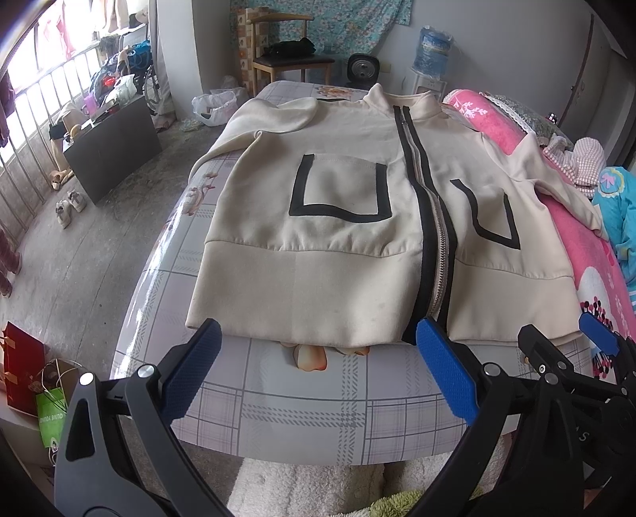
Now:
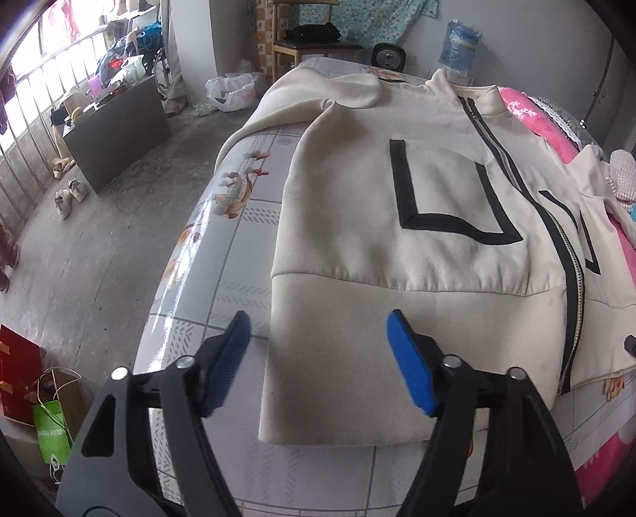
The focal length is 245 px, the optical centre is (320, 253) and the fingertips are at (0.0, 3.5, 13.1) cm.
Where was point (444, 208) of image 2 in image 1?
[323, 200]
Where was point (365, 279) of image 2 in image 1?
[252, 243]
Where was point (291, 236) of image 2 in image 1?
[215, 223]
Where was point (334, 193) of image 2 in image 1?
[250, 197]
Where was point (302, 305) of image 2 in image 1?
[214, 257]
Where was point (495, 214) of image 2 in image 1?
[378, 201]
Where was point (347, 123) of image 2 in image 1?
[273, 146]
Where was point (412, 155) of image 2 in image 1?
[316, 165]
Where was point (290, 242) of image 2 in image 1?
[214, 226]
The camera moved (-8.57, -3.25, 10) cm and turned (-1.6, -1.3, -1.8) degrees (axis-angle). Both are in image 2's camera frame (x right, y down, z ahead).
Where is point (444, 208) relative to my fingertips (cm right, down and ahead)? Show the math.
Same point in image 1: (323, 200)
Lens distortion: too large to triangulate
Depth ~ 17.5 cm
Right of the camera ~ 9.9 cm
Down from the camera ~ -3.6 cm
Offset = (right, down, depth) - fingertips = (9.9, -3.6, 17.5) - (0.0, 3.5, 13.1) = (9.9, -7.1, 4.4) cm
Would the fingertips close on that exact spot? no
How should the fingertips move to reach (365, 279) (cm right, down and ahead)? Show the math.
Same point in image 1: (252, 243)
Lens distortion: small
Corrected for the turn = (252, 243) rotated by (1.6, 1.3, 1.8) degrees = (258, 234)
Parallax in x = 258 - 365 = -107 px
Pixels from centre = 258 - 320 = -62 px
Depth = (focal length * move right - pixels from centre * move ahead) / parallax = (245 * (-8.57) - (-62) * 10) / (-107) = (-2099.65 - (-620)) / (-107) = -1479.65 / (-107) = 13.8 cm
Right of the camera = (x - centre x) * depth / focal length = (365 - 320) * 13.8 / 245 = 2.5 cm
Down from the camera = (y - centre y) * depth / focal length = (279 - 253) * 13.8 / 245 = 1.5 cm
Offset = (right, down, depth) - fingertips = (2.5, 1.5, 13.8) - (0.0, 3.5, 13.1) = (2.5, -2.0, 0.7) cm
Would the fingertips close on that exact spot? maybe
